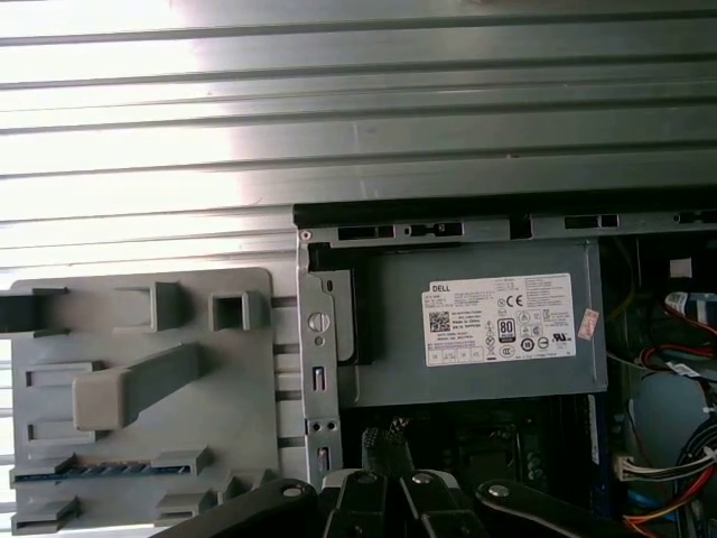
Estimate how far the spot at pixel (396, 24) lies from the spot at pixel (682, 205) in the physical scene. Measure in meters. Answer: 0.283
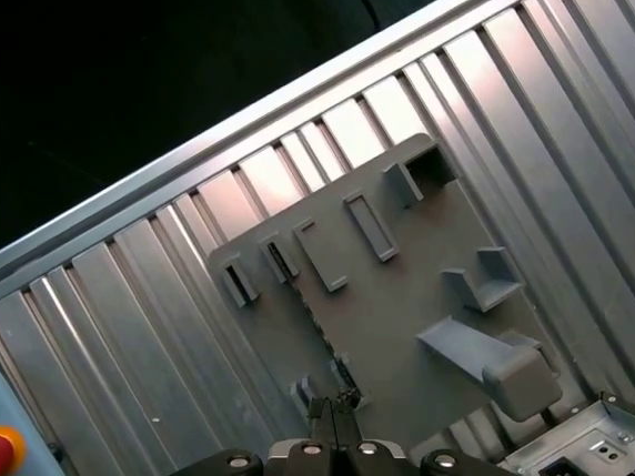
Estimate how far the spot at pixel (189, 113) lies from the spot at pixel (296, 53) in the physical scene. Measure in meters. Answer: 0.337
